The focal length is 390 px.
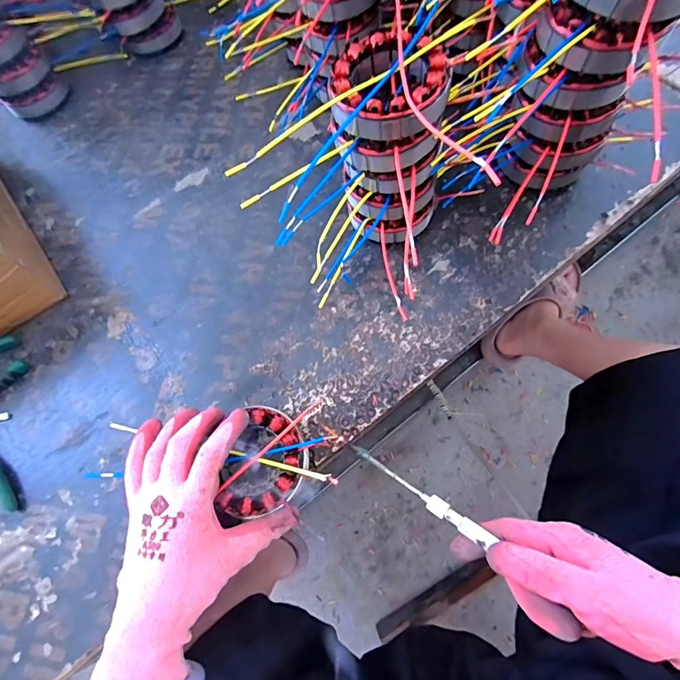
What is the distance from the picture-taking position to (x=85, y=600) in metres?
0.325

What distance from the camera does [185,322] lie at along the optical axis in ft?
1.336

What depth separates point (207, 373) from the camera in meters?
0.383

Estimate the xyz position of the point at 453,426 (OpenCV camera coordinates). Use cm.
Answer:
(25.2, 19.2, 87.3)

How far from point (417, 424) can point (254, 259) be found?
1.973ft

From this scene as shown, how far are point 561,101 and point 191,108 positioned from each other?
439 mm

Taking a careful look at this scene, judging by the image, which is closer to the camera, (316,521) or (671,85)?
(671,85)

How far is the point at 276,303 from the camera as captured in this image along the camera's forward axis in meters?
0.403

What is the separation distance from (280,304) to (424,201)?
175 mm

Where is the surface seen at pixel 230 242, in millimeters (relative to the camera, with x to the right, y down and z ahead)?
(-121, -108, 433)

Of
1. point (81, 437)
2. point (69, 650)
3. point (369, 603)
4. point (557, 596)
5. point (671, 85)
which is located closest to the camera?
point (557, 596)

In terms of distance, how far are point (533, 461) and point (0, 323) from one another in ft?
2.982

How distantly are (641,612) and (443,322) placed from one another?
0.241m

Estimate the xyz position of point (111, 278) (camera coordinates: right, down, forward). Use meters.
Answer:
(-0.252, -0.067, 0.434)

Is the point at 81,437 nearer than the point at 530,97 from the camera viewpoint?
No

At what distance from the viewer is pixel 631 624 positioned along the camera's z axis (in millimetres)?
219

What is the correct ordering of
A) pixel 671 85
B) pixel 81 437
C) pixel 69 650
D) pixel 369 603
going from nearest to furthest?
pixel 69 650, pixel 81 437, pixel 671 85, pixel 369 603

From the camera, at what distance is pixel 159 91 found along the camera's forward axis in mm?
537

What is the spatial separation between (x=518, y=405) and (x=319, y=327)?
0.663 m

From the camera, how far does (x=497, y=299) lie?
1.240 ft

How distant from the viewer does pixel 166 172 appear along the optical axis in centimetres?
48.3

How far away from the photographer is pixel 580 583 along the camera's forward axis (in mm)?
230

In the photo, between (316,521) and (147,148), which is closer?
(147,148)
